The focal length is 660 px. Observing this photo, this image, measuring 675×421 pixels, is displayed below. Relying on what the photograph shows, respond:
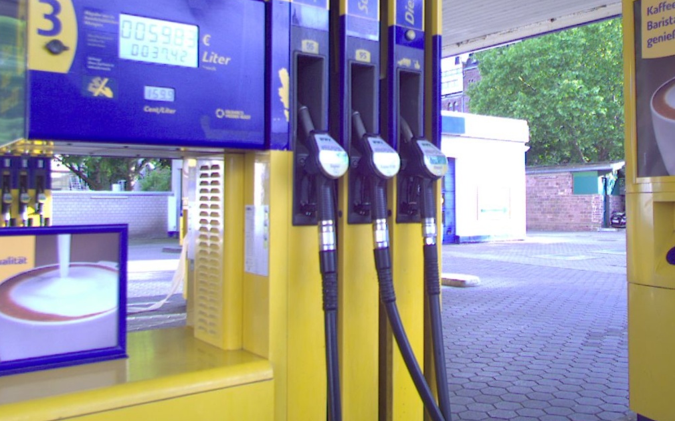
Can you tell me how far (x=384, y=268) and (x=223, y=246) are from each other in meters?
2.80

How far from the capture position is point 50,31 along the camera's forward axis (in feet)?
4.44

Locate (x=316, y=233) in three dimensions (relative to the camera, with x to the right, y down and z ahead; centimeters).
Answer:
(-62, 67, 2062)

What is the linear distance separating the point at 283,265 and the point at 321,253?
4254mm

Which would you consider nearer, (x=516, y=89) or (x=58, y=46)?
(x=58, y=46)

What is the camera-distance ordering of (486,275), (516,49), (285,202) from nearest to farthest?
(486,275) < (285,202) < (516,49)

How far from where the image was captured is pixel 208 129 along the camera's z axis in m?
1.34

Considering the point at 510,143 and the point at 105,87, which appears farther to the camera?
the point at 510,143

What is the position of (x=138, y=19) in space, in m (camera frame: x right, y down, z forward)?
(-0.37, -0.35, 1.26)

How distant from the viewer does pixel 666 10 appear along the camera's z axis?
342cm

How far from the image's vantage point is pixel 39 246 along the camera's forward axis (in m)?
8.21

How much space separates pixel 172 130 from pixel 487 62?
41096 millimetres

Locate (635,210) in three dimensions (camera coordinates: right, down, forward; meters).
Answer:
(1.71, 0.00, 3.68)

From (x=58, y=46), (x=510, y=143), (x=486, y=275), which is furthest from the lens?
(x=510, y=143)

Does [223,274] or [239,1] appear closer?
[239,1]

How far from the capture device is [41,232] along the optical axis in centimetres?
815

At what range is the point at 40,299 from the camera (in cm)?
816

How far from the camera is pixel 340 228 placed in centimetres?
2034

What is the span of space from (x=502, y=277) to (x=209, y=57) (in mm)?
11707

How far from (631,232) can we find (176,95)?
9.78 ft

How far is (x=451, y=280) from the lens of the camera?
1130 cm

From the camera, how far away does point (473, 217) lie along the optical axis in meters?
23.6

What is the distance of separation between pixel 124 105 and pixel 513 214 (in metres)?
24.6
